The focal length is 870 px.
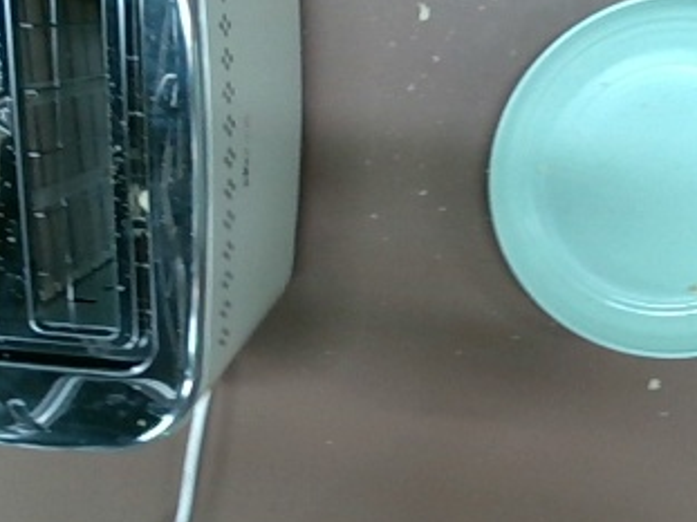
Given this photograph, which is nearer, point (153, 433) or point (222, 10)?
point (222, 10)

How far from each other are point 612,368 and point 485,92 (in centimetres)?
18.0

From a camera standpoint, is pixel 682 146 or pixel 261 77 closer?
pixel 261 77

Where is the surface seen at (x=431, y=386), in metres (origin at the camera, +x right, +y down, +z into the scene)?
(0.051, 0.077, 0.532)

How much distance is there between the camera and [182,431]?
22.47 inches

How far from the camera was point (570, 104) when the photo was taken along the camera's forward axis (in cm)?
46.0

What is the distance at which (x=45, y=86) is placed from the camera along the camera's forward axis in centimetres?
34.6

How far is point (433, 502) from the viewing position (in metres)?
0.555

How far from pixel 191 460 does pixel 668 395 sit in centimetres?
30.2

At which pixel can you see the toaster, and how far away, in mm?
(45,117), 349 mm

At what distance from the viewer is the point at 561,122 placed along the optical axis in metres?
0.464

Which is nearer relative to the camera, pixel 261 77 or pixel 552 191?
pixel 261 77

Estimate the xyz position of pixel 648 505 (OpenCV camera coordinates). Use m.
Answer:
(0.187, 0.152, 0.531)

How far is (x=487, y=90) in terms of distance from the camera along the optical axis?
47.6cm

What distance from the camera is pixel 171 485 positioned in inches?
22.95

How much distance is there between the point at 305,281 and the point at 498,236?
0.389ft

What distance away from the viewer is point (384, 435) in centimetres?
54.7

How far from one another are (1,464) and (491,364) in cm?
33.9
